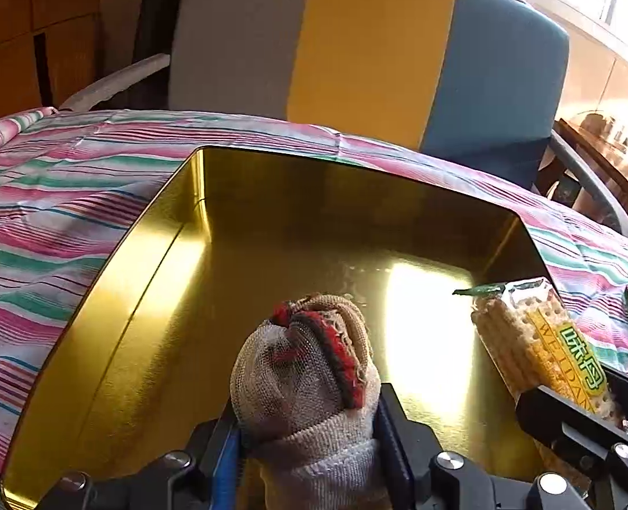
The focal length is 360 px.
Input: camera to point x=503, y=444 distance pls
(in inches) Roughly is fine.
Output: 7 in
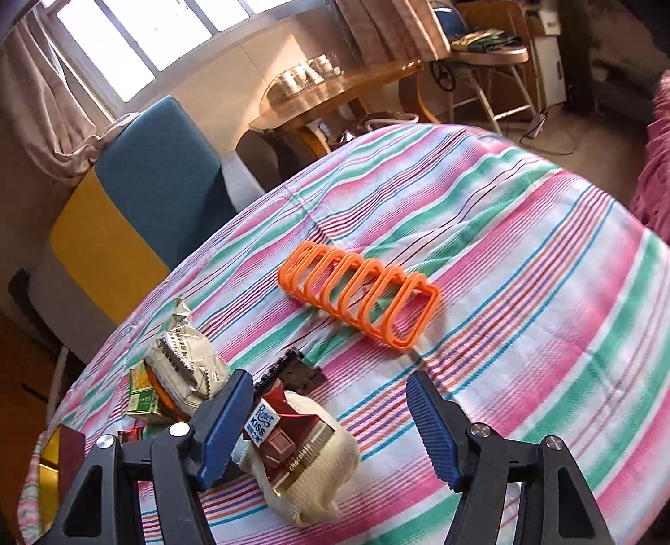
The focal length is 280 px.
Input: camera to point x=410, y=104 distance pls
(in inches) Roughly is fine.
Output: 31 in
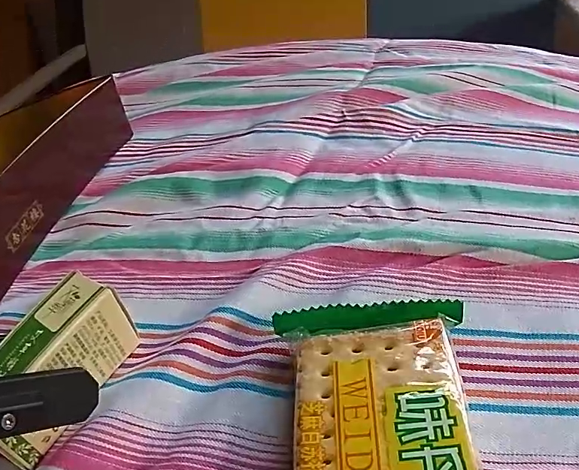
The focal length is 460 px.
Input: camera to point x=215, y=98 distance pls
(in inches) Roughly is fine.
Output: 15 in
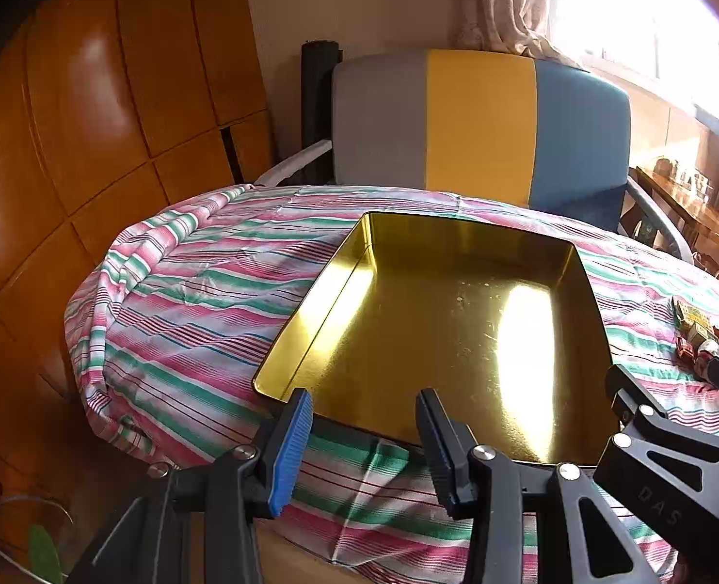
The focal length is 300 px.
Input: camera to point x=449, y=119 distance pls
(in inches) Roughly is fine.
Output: 34 in
